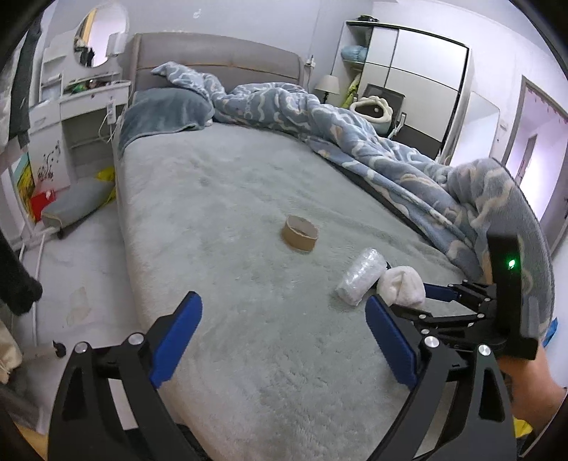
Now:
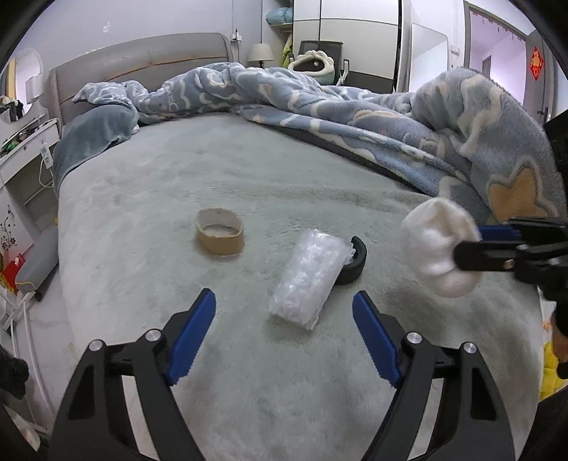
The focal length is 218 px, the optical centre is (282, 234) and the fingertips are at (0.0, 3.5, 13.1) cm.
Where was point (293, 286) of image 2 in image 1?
[358, 276]
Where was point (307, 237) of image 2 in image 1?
[369, 251]
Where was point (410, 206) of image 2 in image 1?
[425, 255]
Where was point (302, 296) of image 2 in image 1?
[361, 284]
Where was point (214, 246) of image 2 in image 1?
[295, 241]
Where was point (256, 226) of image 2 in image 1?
[322, 237]
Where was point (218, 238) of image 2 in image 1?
[303, 237]
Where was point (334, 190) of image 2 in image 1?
[376, 229]
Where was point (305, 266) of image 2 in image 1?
[366, 267]
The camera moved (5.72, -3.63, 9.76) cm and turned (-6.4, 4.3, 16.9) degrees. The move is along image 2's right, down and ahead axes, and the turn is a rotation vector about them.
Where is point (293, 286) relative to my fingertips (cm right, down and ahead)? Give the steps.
Match in image 1: (358, 276)
Lens distortion: small
Without the rotation = (358, 276) rotated by (6.4, -4.3, -16.9) degrees = (345, 230)
Disparity in y = 230 - 286 = -56 px
Pixels from centre = 230 - 234 = -4 px
Depth = (focal length * move down - pixels from centre * move ahead) / disparity = (218 * (-3.63) - (-4) * 9.76) / (-56) = (-791.34 - (-39.04)) / (-56) = -752.3 / (-56) = 13.4 cm
Right of the camera = (x - centre x) * depth / focal length = (293 - 282) * 13.4 / 218 = 0.7 cm
Down from the camera = (y - centre y) * depth / focal length = (286 - 234) * 13.4 / 218 = 3.2 cm
From the fingertips = (right, down, depth) - fingertips = (0.7, 3.2, 13.4) - (0.0, 3.5, 13.1) = (0.7, -0.3, 0.3) cm
Is that point where the fingertips would close? yes
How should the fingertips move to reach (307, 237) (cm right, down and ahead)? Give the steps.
Match in image 1: (369, 251)
Lens distortion: too large to triangulate
Depth: about 15.2 cm
Right of the camera = (x - centre x) * depth / focal length = (307 - 282) * 15.2 / 218 = 1.7 cm
Down from the camera = (y - centre y) * depth / focal length = (237 - 234) * 15.2 / 218 = 0.2 cm
From the fingertips = (right, down, depth) - fingertips = (1.7, 0.2, 15.2) - (0.0, 3.5, 13.1) = (1.7, -3.3, 2.1) cm
Is that point where the fingertips would close? no
